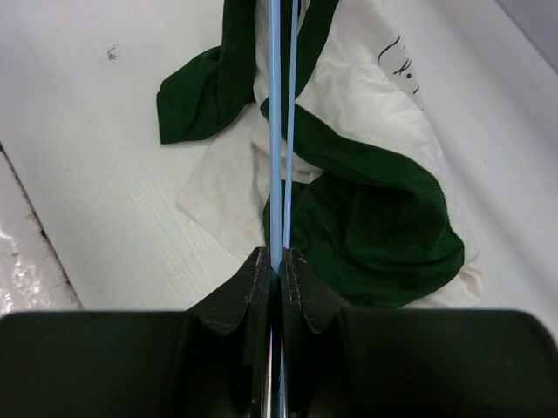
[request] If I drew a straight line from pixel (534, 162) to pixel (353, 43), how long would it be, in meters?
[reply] 0.322
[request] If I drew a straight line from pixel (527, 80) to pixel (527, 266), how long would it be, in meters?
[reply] 0.281
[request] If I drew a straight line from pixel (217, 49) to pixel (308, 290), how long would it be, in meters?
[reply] 0.360
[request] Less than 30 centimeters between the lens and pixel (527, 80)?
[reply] No
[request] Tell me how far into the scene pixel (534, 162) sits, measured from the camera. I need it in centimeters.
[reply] 45.4
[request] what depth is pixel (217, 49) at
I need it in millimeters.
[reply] 382
